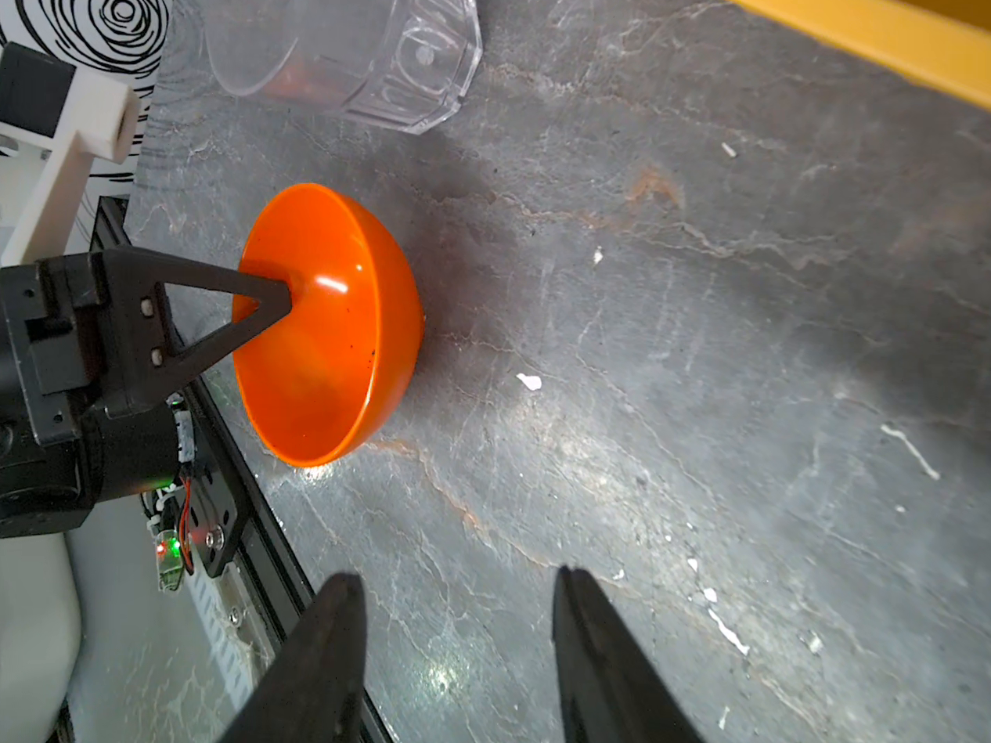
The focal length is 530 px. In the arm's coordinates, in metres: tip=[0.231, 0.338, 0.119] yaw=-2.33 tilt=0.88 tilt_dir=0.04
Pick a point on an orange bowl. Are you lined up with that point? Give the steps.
Orange bowl: at (323, 371)
Where the gripper would land if lowered vertically: (662, 479)
Gap right in the picture ≈ -0.163 m
Gap up in the picture ≈ 0.032 m
Picture right, in the arm's axes = (cos(yaw), sin(yaw)) = (cos(-2.33), sin(-2.33)) = (-0.688, -0.725)
Picture up, in the arm's axes = (-sin(yaw), cos(yaw)) = (0.725, -0.688)
Move = gap right · picture right + gap up · picture up = -0.163 · (-0.688, -0.725) + 0.032 · (0.725, -0.688) = (0.135, 0.096) m
Target = tip + move = (0.231, 0.338) + (0.135, 0.096) = (0.366, 0.434) m
Length of the move = √(0.135² + 0.096²) = 0.166 m
Lined up (within 0.02 m)? 0.166 ≥ 0.02, so no
